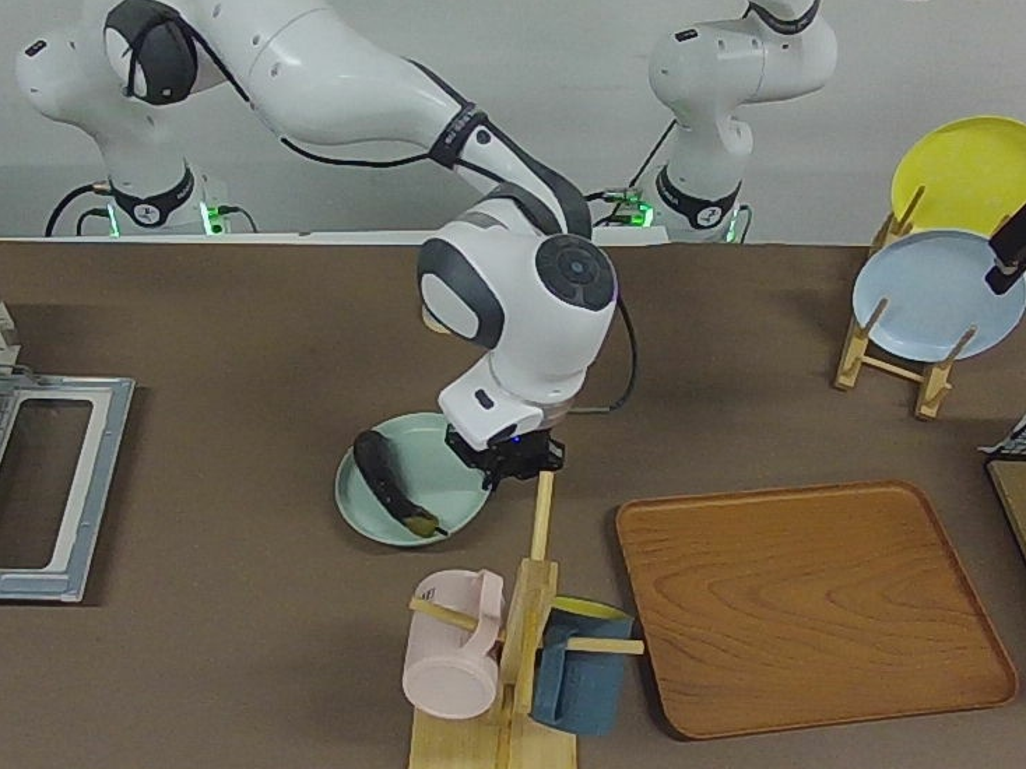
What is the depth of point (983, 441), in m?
1.07
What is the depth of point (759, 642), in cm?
90.2
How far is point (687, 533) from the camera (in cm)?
97.2
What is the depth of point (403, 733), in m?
0.85
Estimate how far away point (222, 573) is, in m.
0.94
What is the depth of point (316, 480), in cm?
101.6
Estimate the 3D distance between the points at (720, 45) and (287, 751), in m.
0.98
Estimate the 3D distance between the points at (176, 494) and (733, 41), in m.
0.90
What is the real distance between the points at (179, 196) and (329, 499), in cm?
56.6
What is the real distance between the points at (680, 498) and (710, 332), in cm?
27.5
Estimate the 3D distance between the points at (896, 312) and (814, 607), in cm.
41.2
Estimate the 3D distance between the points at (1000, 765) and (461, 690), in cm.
56.8
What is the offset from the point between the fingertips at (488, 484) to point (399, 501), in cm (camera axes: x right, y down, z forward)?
-10.0, 1.7, -1.4
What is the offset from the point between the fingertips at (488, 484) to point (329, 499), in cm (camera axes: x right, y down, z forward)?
-18.3, 2.1, 3.3
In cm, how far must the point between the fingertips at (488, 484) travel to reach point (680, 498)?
22.7
